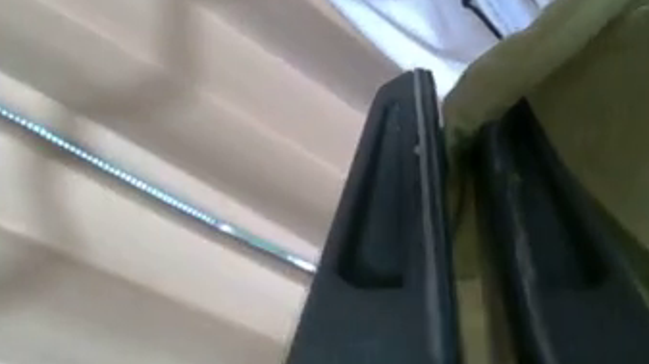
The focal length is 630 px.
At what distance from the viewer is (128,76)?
658 mm

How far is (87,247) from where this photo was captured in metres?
0.732

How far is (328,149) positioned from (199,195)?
6.80 inches

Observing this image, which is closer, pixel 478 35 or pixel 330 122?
pixel 478 35

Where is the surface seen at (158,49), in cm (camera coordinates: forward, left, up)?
(66.3, 17.0, 13.9)

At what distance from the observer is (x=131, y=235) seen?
74.4 centimetres

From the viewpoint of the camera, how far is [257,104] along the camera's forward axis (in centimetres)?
74.4

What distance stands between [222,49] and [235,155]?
12.7 cm

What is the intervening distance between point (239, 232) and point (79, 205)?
0.177 meters

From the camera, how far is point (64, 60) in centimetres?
61.9

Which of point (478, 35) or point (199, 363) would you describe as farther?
point (199, 363)

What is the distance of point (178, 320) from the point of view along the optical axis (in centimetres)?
83.4

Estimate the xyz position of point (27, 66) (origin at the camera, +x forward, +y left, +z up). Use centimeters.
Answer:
(60.4, 27.1, 10.8)

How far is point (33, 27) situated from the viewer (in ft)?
1.962

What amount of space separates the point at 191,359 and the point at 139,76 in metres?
0.385

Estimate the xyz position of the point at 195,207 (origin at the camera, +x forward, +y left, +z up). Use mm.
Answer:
(740, 145, -27)

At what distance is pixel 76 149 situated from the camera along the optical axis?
0.651 meters

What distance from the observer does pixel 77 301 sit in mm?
756

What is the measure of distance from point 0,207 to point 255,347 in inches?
15.18

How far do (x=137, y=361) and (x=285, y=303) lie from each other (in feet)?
0.627
